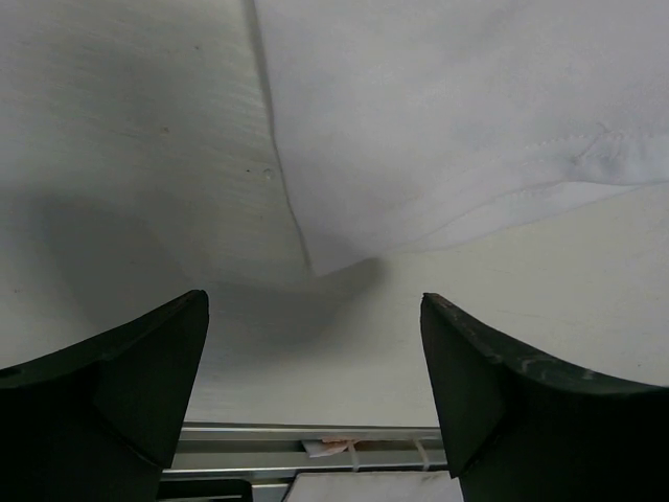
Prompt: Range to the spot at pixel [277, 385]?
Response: ~20.0 cm

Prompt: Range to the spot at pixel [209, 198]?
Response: ~13.9 cm

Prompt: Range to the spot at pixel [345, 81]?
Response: ~12.7 cm

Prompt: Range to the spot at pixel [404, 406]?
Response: ~23.3 cm

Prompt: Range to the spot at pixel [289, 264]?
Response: ~16.1 cm

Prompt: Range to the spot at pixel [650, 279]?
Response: ~22.0 cm

